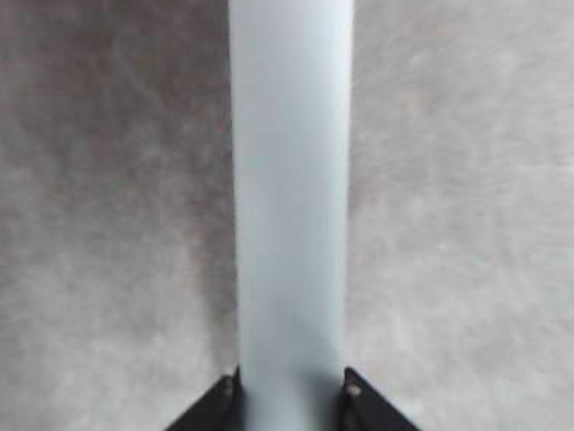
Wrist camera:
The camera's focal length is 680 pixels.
Does the spot at pixel (38,122) or the spot at pixel (571,199) sit farther from the camera?
=> spot at pixel (571,199)
How much distance separates the camera from the spot at pixel (446,377), in cm? A rough figure will do. Leave out the unit.
=> 21
Measure the straight-line distance from the spot at pixel (446,282) to the spot at pixel (74,109). (Unit: cm) A rough figure will do. Leave out the unit.
=> 12
